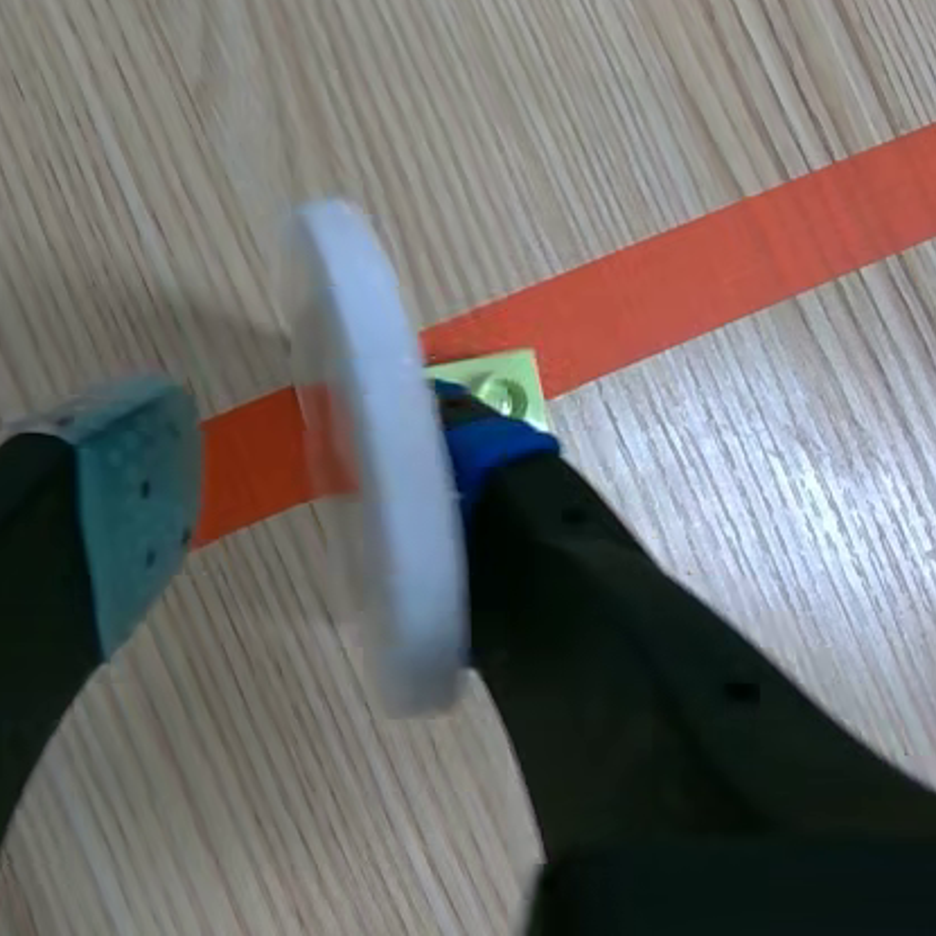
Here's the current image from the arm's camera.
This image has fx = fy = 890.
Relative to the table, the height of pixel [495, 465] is 2 in.
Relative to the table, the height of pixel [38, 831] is 0 in.
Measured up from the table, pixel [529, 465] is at 2 in.
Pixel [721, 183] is 0 in above the table.
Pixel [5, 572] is 3 in above the table.
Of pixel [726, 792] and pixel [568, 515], pixel [726, 792] is higher.
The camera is 6 in above the table.
